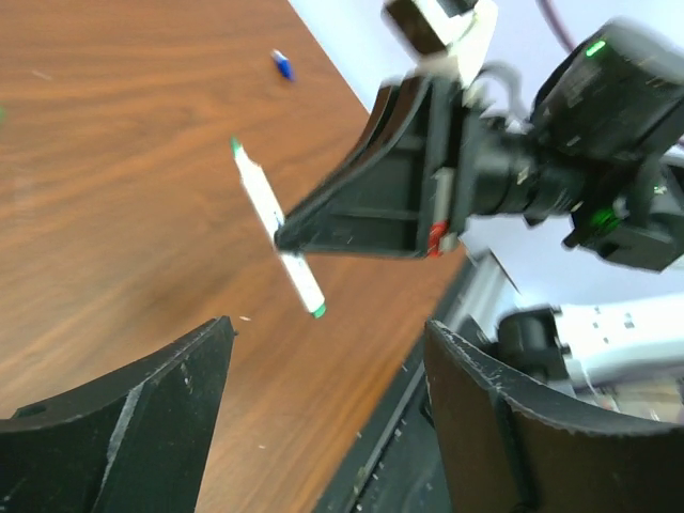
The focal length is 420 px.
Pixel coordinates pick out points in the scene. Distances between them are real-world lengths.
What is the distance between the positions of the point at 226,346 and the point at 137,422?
5.9 centimetres

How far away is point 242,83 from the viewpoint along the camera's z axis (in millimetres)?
518

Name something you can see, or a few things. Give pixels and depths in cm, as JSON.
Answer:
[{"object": "blue cap", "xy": [281, 66], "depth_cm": 58.0}]

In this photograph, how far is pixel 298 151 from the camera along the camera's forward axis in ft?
1.766

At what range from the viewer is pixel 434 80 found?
0.213 metres

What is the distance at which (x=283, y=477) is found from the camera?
34.6cm

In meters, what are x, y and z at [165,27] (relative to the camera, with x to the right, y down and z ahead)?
(-0.210, -0.266, 0.471)

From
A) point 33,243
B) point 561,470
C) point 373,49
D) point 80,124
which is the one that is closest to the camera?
point 561,470

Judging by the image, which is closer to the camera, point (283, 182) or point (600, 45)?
point (600, 45)

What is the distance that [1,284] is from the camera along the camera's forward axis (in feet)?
0.897

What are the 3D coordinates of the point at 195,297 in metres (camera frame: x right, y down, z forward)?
(-0.133, 0.033, 0.361)

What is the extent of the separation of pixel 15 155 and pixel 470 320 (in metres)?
0.573

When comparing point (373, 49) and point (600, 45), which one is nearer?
point (600, 45)

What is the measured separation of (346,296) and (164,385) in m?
0.396

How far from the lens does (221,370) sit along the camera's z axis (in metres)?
0.135

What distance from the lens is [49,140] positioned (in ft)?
1.091

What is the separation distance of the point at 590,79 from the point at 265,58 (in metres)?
0.471

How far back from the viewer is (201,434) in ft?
0.386
